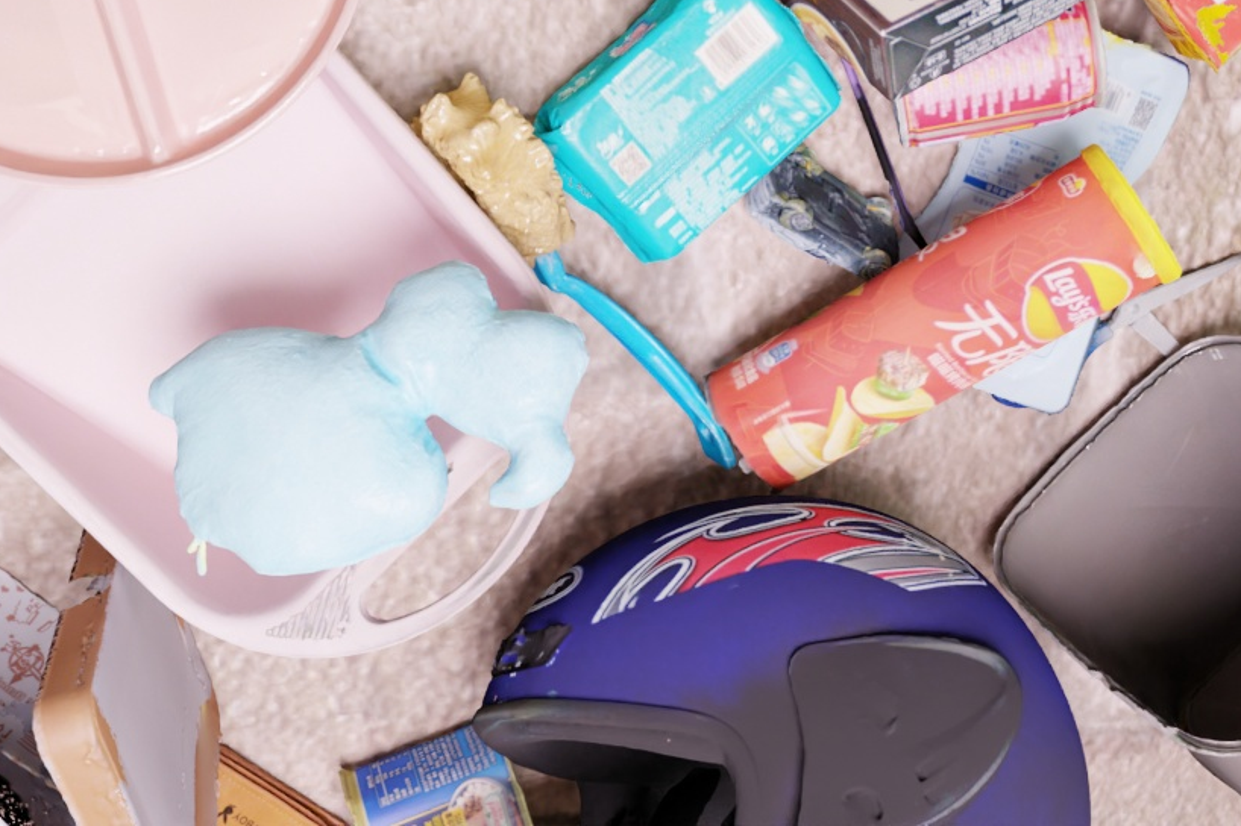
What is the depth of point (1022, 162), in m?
0.689
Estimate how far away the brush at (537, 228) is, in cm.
65.0
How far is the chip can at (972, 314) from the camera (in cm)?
65.7
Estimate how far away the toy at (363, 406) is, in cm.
53.2
